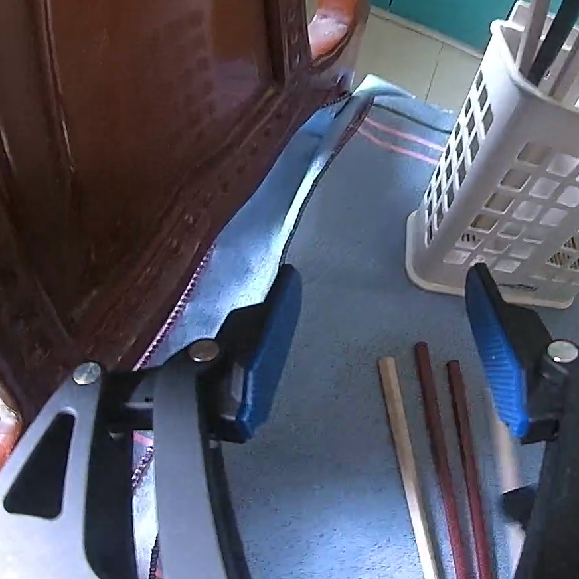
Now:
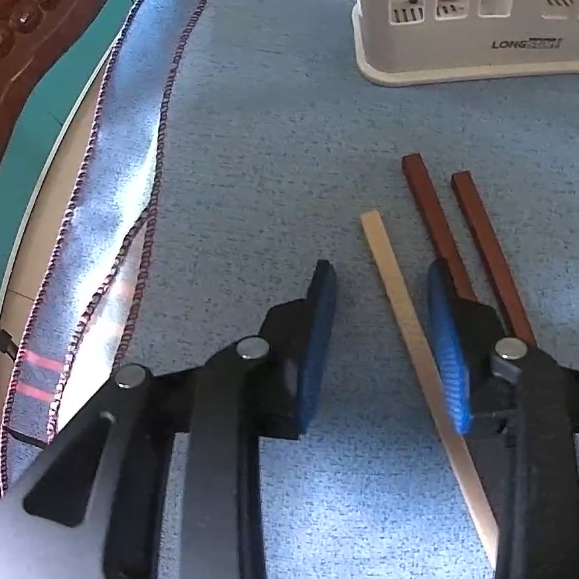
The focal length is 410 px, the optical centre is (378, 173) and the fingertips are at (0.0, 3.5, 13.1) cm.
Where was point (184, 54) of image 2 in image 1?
[299, 225]
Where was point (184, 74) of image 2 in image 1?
[295, 240]
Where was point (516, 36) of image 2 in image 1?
[510, 281]
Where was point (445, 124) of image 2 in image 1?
[450, 326]
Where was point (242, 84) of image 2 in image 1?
[330, 262]
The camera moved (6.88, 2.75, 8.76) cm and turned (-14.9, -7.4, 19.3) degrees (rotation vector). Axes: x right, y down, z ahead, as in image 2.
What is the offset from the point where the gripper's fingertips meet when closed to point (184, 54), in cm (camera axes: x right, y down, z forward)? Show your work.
In image 1: (299, 225)
Lens distortion: too large to triangulate
Depth ≈ 16.0 cm
Right of the camera ≈ -8.5 cm
Down from the camera ≈ -5.2 cm
Offset = (right, down, depth) − fingertips = (-8.5, -5.2, 16.0) − (0.0, 3.5, 13.1) = (-8.5, -8.7, 2.9) cm
Between the fingers? no
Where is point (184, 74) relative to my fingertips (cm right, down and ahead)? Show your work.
In image 1: (295, 240)
Lens distortion: too large to triangulate
Depth ≈ 15.6 cm
Right of the camera ≈ -8.2 cm
Down from the camera ≈ -4.2 cm
Offset = (right, down, depth) − fingertips = (-8.2, -4.2, 15.6) − (0.0, 3.5, 13.1) = (-8.2, -7.7, 2.5) cm
Between the fingers? no
